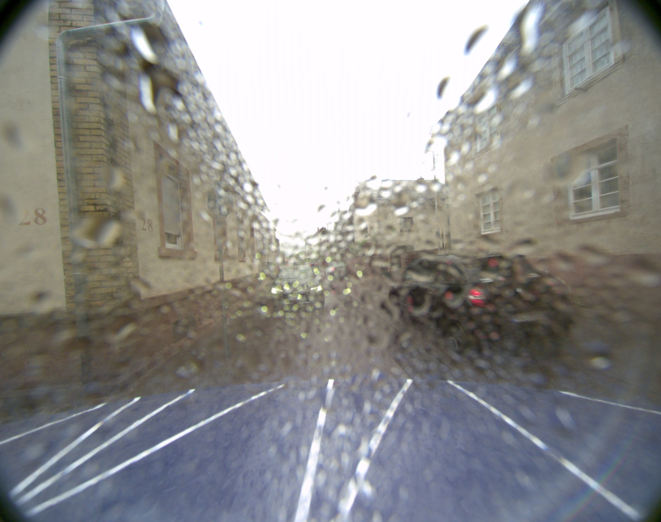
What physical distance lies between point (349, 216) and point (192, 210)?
77.4 feet

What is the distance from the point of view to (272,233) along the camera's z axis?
2710 centimetres

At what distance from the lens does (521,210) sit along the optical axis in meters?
6.68

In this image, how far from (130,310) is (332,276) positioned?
568 inches

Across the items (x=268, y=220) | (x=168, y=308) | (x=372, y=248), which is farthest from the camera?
(x=268, y=220)

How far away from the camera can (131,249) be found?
3499 millimetres

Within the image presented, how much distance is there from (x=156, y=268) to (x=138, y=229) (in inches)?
28.7

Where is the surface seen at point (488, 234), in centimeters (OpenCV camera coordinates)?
(558, -104, 825)

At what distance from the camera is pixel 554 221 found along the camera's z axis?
5860 millimetres

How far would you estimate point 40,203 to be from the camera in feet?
9.22

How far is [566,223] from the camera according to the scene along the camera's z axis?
564 centimetres

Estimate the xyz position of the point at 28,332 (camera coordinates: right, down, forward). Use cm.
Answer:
(-352, 80, 270)

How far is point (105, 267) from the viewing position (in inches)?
116

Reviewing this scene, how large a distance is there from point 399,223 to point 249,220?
13.6 m

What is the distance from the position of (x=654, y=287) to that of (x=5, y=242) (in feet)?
32.4

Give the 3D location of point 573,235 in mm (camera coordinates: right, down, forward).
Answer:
(5678, -654, 5454)

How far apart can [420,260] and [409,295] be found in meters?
8.31

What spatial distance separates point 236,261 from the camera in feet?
30.7

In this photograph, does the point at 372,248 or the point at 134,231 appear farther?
the point at 372,248

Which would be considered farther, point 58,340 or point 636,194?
point 636,194

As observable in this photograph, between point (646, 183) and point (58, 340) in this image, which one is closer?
point (58, 340)

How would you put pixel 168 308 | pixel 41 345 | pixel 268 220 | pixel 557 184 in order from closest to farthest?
pixel 41 345 → pixel 168 308 → pixel 557 184 → pixel 268 220

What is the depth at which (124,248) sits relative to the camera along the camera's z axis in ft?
10.8
